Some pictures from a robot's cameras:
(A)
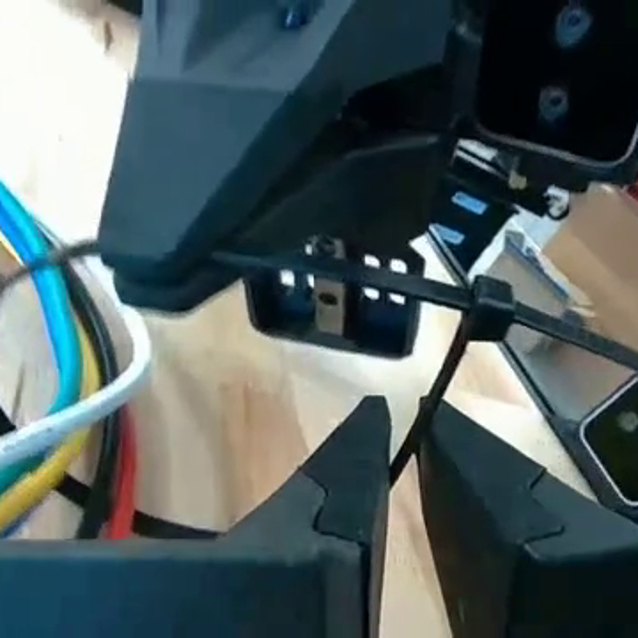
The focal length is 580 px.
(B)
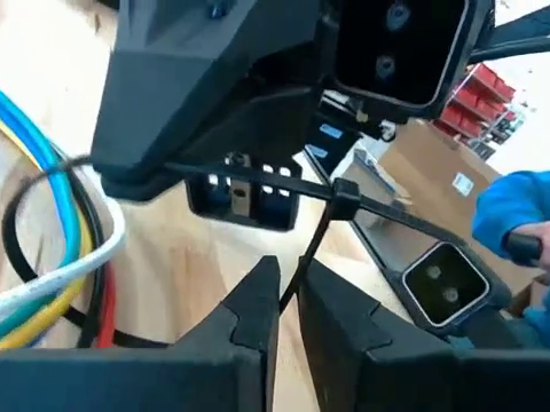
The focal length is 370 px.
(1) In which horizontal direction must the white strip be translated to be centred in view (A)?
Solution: right
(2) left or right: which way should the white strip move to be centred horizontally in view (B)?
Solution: right
